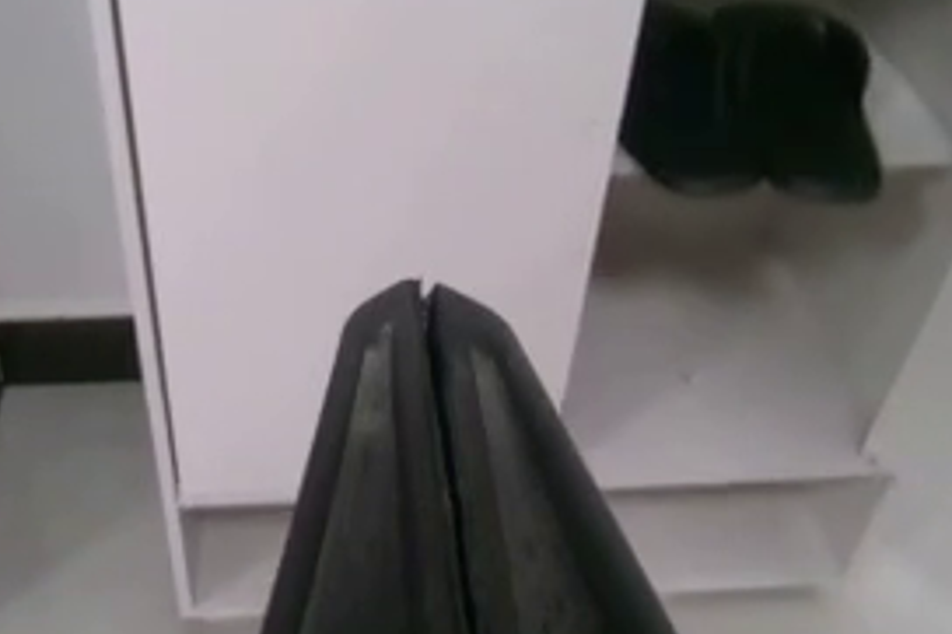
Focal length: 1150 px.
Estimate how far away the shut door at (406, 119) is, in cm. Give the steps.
True span: about 22.9 cm
Edges: (127, 119), (617, 119)
Span in pixels = 617 - 127 = 490 px
Distance = focal length * true span / span in pixels = 1150 * 22.9 / 490 = 53.7 cm
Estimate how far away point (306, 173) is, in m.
0.552
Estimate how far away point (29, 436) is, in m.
0.902
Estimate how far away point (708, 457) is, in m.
0.737
